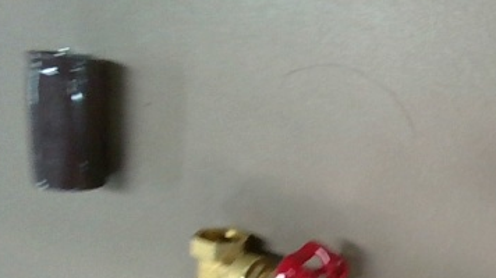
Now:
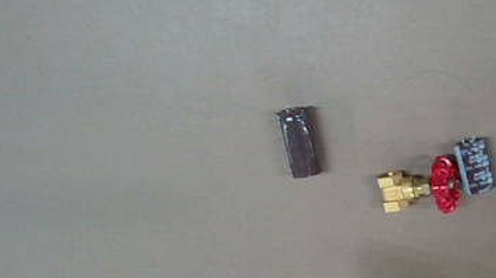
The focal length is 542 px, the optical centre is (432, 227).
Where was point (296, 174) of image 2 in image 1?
[39, 178]
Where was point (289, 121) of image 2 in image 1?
[48, 75]
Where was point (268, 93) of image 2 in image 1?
[47, 12]
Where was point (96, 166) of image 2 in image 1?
out of view
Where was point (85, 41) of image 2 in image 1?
out of view
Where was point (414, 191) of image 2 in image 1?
out of view
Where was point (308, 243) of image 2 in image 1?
out of view
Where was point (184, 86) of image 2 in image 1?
out of view
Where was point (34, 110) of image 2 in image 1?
out of view
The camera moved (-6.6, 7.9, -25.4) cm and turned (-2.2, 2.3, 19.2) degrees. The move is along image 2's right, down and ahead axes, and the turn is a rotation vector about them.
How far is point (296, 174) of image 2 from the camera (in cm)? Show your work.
Match in image 1: (39, 178)
Lens distortion: small
With the camera's turn undone = (39, 178) rotated by (2.2, -2.3, -19.2) degrees = (8, 295)
Parallax in x = 8 - 296 = -288 px
Pixels from centre = 8 - 432 = -424 px
Depth = (focal length * move right - pixels from centre * move ahead) / parallax = (542 * (-6.6) - (-424) * (-25.4)) / (-288) = (-3577.2 - 10769.6) / (-288) = -14346.8 / (-288) = 49.8 cm
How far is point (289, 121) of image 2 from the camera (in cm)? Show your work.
Match in image 1: (48, 75)
Lens distortion: small
With the camera's turn undone = (48, 75) rotated by (2.2, -2.3, -19.2) degrees = (-22, 192)
Parallax in x = -22 - 289 = -311 px
Pixels from centre = -22 - 432 = -454 px
Depth = (focal length * move right - pixels from centre * move ahead) / parallax = (542 * (-6.6) - (-454) * (-25.4)) / (-311) = (-3577.2 - 11531.6) / (-311) = -15108.8 / (-311) = 48.6 cm
